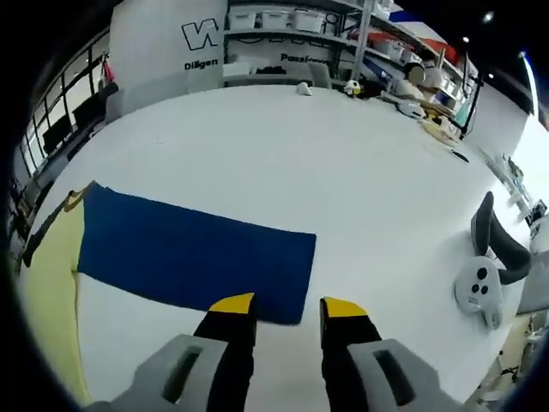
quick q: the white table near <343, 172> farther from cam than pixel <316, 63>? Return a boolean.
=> False
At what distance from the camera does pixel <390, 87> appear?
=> Around 170.5 centimeters.
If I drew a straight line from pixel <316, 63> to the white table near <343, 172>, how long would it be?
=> Around 147.2 centimeters.
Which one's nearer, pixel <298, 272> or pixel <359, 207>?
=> Pixel <298, 272>.
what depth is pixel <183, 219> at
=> Around 17.9 centimeters.
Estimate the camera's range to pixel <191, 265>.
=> Around 14.6 centimeters.
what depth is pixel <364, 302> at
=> Around 13.5 centimeters.
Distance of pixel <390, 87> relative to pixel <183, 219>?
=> Around 280.4 centimeters.
